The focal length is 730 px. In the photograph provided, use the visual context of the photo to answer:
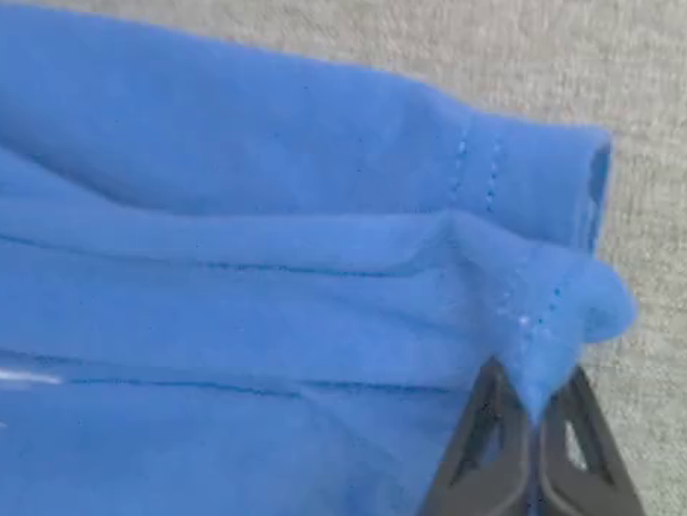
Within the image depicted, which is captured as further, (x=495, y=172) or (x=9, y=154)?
(x=9, y=154)

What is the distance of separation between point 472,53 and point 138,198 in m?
0.057

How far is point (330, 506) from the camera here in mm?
108

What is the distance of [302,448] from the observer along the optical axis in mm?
110

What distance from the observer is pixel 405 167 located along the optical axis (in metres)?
0.107

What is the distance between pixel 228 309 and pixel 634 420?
0.065m

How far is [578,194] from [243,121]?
0.051 m

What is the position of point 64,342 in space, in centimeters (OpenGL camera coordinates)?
(-4.1, -1.3, -12.0)

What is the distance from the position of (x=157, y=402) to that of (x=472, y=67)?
72 millimetres

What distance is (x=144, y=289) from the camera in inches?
4.61

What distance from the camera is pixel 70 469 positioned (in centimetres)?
12.0

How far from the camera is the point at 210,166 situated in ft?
0.385

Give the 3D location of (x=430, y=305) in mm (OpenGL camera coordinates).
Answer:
(12, -7, -103)

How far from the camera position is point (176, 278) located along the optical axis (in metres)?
0.116

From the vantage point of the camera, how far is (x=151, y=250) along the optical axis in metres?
0.117

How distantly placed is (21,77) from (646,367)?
0.352 ft

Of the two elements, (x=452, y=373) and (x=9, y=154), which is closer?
(x=452, y=373)

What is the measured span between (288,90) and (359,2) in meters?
0.023

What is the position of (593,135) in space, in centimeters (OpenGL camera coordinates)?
(3.5, 1.8, -10.0)

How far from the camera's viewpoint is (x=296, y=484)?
109 mm
